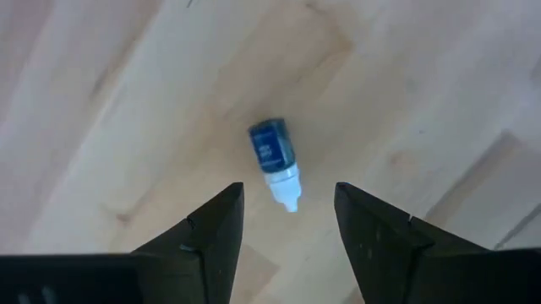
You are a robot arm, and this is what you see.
Q: what is distance of the blue-labelled bottle at pixel (275, 160) to the camera
A: 132 mm
Q: Quick one: the spot at (433, 62) or the spot at (396, 229), which is farther out from the camera?
A: the spot at (433, 62)
Q: Tell me how far into the scene the spot at (347, 51) sits, measured from the camera.
A: 135 mm
Q: Compared with the spot at (362, 247), is the spot at (330, 290) closer to the camera?
A: no
